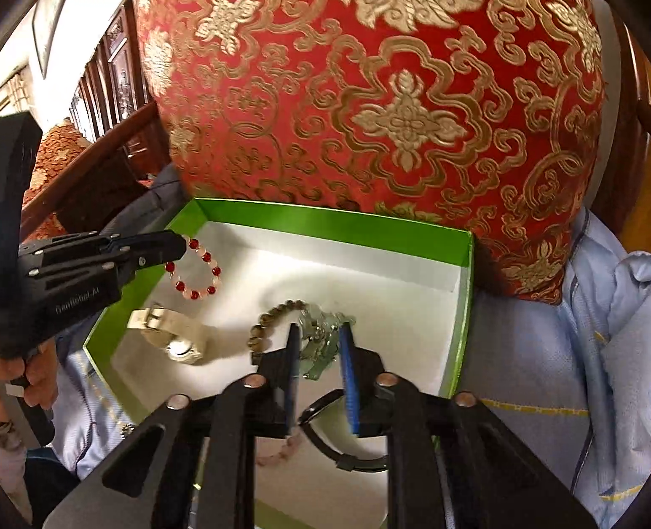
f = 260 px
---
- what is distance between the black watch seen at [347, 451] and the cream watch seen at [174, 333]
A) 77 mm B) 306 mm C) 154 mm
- C
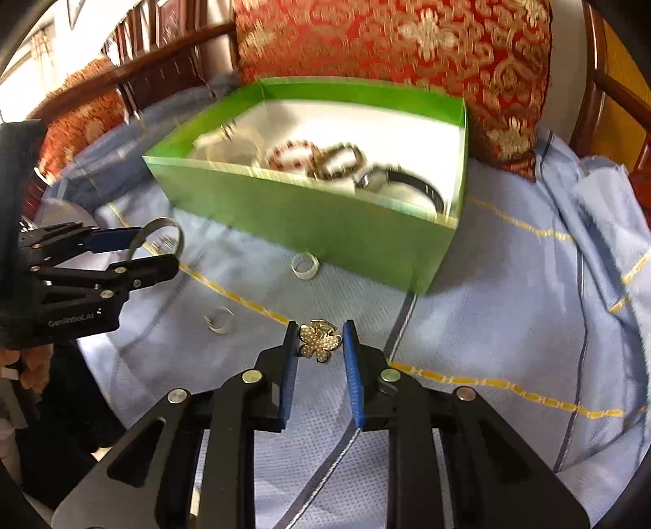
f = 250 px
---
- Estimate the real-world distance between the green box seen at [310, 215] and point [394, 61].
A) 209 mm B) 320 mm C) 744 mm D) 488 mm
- A
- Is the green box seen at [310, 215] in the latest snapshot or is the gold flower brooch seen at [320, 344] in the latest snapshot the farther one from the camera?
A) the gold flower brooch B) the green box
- B
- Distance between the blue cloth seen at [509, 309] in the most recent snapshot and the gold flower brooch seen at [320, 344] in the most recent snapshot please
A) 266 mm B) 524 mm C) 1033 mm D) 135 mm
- D
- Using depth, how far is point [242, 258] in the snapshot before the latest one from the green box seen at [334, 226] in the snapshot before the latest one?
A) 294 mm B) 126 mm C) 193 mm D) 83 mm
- B
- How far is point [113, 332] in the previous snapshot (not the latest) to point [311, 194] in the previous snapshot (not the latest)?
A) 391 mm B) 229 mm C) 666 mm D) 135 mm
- B
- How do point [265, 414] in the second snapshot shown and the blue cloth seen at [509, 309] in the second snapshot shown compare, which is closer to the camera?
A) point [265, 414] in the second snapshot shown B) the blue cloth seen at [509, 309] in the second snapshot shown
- A
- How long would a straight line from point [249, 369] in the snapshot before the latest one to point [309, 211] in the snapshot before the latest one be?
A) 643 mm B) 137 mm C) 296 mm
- B
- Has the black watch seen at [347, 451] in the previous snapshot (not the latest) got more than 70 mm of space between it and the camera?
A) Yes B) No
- A
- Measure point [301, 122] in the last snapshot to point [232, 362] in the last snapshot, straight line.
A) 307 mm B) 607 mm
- A
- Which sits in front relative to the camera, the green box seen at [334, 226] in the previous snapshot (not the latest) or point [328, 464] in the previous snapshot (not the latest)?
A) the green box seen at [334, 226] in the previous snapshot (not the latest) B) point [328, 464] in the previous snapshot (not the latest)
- B
